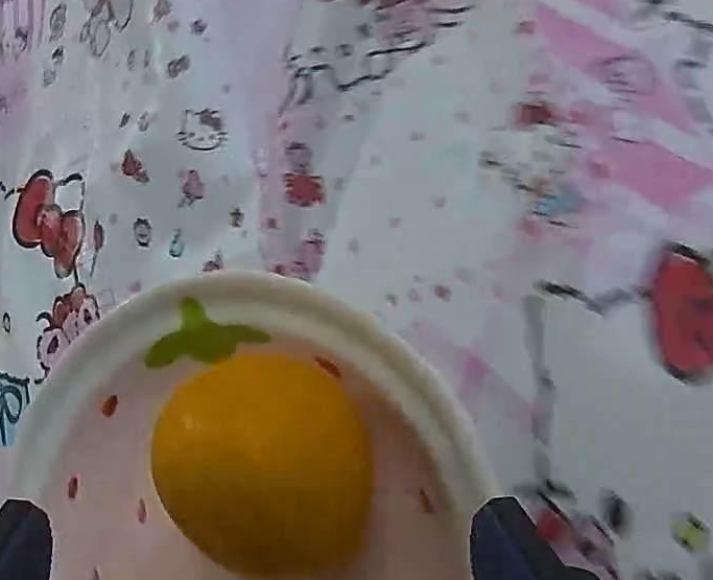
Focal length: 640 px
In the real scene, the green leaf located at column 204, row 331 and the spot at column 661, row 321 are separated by 0.138 meters, point to point.
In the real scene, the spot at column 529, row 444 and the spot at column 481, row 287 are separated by 0.044 meters, point to point.
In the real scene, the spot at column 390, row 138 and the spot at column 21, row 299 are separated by 0.181 meters, point to point.
